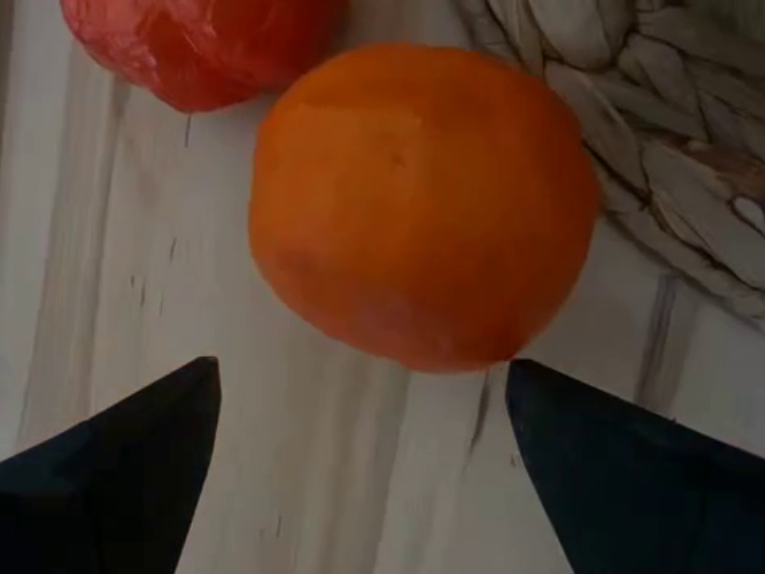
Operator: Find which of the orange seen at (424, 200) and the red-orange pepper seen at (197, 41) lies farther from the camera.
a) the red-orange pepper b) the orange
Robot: a) the red-orange pepper
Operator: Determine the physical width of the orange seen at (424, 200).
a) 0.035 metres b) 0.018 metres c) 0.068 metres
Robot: c) 0.068 metres
